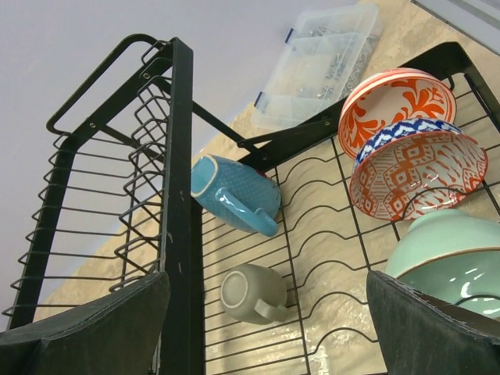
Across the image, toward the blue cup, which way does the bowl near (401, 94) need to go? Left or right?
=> Left
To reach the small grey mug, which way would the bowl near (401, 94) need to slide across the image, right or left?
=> Left
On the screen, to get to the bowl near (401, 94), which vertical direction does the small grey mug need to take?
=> Up
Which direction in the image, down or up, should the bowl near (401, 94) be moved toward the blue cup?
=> Down
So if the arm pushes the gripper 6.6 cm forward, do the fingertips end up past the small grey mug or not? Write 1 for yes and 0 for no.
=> 0
